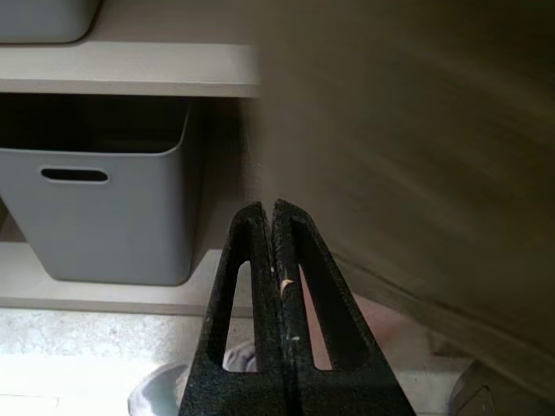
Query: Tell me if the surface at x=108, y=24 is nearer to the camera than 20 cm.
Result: No
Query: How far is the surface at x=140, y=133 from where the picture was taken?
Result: About 85.7 cm
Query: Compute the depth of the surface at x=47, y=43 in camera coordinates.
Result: About 50.3 cm
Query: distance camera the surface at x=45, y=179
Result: About 59.4 cm
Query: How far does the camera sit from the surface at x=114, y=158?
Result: About 56.7 cm
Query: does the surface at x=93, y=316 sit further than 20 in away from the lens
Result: Yes
